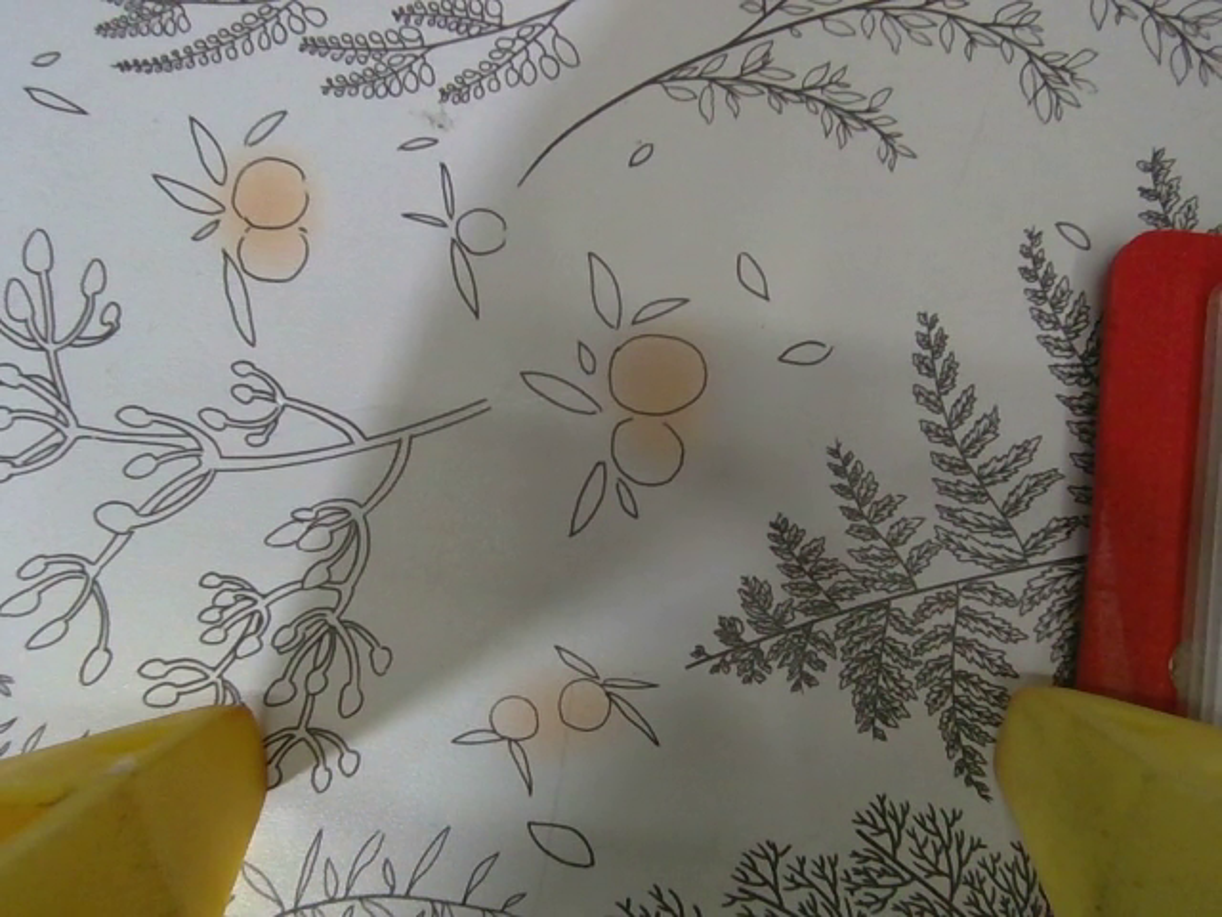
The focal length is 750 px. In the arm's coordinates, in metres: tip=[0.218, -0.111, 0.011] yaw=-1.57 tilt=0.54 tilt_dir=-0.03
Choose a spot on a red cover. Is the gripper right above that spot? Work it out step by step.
Red cover: pixel (1169, 272)
Where the gripper would land: (631, 730)
Error right in the picture ~ 0.067 m
Error up in the picture ~ 0.056 m
Picture right, in the arm's axes = (cos(yaw), sin(yaw)) = (cos(-1.57), sin(-1.57)) = (0.001, -1.000)
Picture up, in the arm's axes = (-sin(yaw), cos(yaw)) = (1.000, 0.001)
Move = error right * picture right + error up * picture up = 0.067 * (0.001, -1.000) + 0.056 * (1.000, 0.001) = (0.056, -0.067) m
New position = tip + move = (0.218, -0.111) + (0.056, -0.067) = (0.274, -0.178) m
Length of the move = sqrt(0.056**2 + (-0.067)**2) = 0.087 m
Lined up (within 0.02 m)? 0.087 >= 0.02, so no
